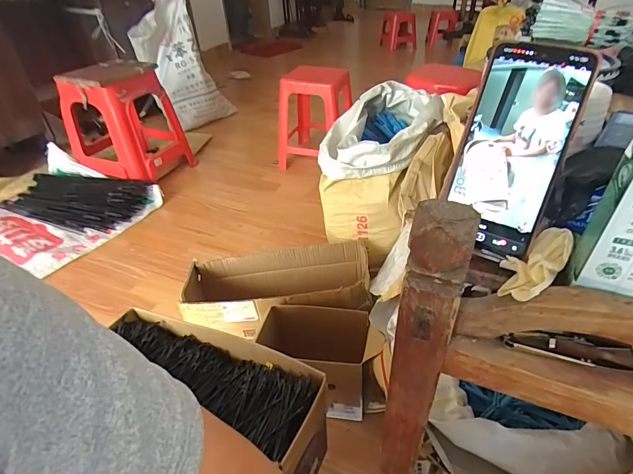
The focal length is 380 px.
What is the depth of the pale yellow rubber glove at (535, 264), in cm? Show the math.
Opposite edges: (496, 294), (573, 238)
Real size parallel to the image plane ≈ 7.4 cm
Size in pixels = sqrt((573 - 496)^2 + (294 - 238)^2) = 95 px
Depth = focal length * real size / size in pixels = 380 * 7.4 / 95 = 29.6 cm
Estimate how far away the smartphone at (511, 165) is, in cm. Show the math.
Opposite edges: (556, 43), (482, 256)
Real size parallel to the image plane ≈ 18.0 cm
Size in pixels = sqrt((556 - 482)^2 + (256 - 43)^2) = 225 px
Depth = focal length * real size / size in pixels = 380 * 18.0 / 225 = 30.4 cm
